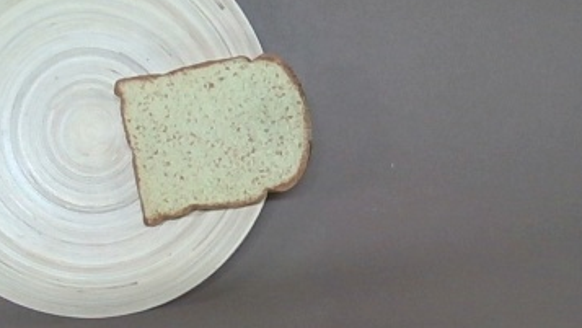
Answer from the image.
<question>Which side of centre would the plate at column 10, row 146 appear on in a copy of this photo wrongly mirrored left-to-right twice, left or right?</question>
<answer>Left</answer>
<question>Which way should the plate at column 10, row 146 slide to get farther from the centre of the photo, right or left?</question>
<answer>Left</answer>
